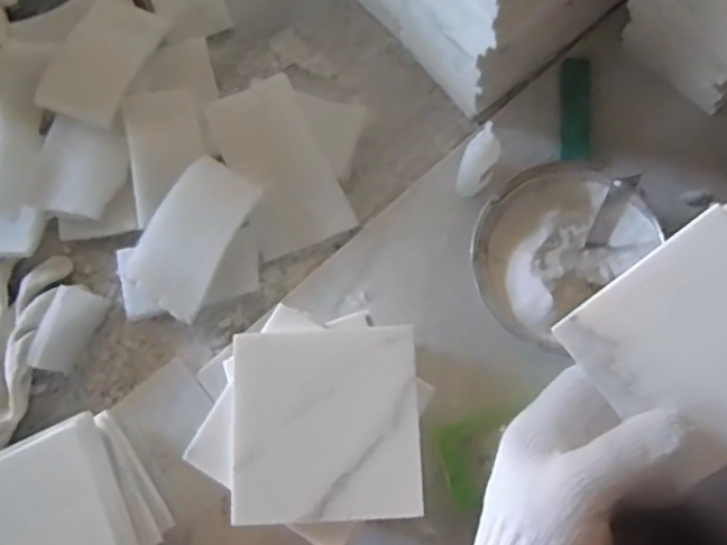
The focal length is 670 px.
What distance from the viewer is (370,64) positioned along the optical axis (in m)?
0.610

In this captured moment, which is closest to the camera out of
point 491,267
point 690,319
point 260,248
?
point 690,319

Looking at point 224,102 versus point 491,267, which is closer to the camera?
point 491,267

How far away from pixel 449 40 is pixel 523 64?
0.075 meters

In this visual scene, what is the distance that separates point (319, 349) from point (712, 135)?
0.409 m

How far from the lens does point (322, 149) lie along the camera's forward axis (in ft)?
1.869

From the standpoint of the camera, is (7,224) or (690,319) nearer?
(690,319)

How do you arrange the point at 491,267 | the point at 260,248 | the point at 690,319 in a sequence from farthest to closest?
the point at 260,248 → the point at 491,267 → the point at 690,319

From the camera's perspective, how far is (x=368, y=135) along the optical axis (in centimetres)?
59.5

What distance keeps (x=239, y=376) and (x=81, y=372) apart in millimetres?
252

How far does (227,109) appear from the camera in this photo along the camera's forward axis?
57.4cm

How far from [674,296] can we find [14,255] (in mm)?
506

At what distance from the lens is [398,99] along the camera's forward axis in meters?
0.597

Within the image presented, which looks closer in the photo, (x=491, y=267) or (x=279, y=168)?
(x=491, y=267)

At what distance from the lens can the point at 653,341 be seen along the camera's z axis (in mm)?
318

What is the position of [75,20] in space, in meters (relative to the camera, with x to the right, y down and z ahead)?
(-0.253, -0.222, 0.606)

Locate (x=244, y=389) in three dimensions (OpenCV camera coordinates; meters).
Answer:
(-0.065, 0.064, 0.369)

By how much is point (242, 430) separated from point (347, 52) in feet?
1.272

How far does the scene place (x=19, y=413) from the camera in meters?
0.533

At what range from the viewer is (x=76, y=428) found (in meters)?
0.474

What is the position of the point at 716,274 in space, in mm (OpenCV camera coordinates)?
(167, 1, 308)

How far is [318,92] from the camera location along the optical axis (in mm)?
616

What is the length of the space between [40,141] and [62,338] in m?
0.181
